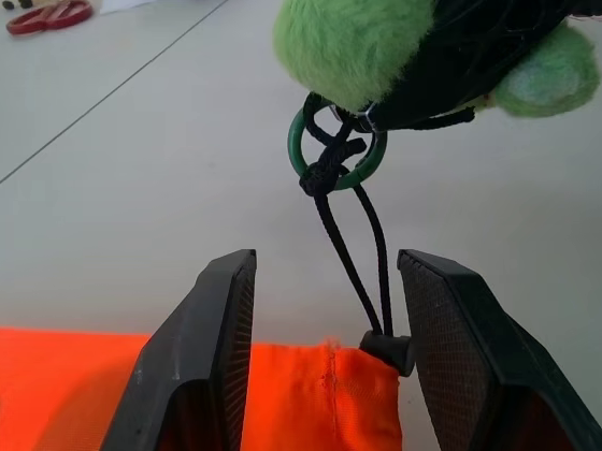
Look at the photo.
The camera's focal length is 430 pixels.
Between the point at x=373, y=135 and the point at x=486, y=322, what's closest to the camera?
The point at x=486, y=322.
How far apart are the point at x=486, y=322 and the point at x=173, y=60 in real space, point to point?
12.3 inches.
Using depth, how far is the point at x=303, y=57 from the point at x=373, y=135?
1.0 inches.
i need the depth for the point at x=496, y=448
2.5 inches.
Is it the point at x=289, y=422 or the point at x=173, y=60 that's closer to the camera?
The point at x=289, y=422.
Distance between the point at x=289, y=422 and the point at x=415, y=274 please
1.9 inches.
